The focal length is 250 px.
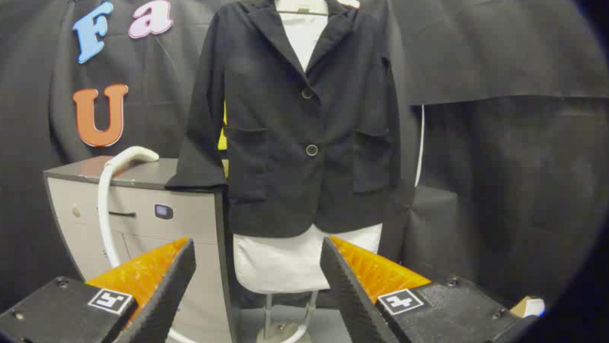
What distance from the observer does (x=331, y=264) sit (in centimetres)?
13.4

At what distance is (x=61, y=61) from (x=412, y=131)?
187.3cm

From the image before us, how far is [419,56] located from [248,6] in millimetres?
836

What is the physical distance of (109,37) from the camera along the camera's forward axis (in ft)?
2.45

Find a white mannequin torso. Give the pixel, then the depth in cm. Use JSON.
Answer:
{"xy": [286, 260], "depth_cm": 54.5}

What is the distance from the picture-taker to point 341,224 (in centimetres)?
54.3

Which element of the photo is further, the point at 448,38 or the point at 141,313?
the point at 448,38

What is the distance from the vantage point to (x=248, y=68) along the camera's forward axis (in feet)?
1.55

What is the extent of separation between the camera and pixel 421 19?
838mm

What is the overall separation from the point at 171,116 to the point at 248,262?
2.438 feet

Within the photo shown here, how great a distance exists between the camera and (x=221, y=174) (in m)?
0.52

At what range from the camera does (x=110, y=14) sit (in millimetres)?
713

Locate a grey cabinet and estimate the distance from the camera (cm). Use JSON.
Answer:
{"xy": [150, 218], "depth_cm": 49.5}

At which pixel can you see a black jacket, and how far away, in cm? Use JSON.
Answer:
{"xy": [301, 120], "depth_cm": 49.9}

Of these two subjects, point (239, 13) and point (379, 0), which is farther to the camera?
point (379, 0)

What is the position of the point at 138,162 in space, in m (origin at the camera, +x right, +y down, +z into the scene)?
(-0.514, -0.025, 0.650)

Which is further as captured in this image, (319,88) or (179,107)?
(179,107)

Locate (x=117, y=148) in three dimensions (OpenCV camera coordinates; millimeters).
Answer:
(-817, -103, 863)

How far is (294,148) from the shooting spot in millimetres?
500

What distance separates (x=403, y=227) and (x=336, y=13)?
1112 mm
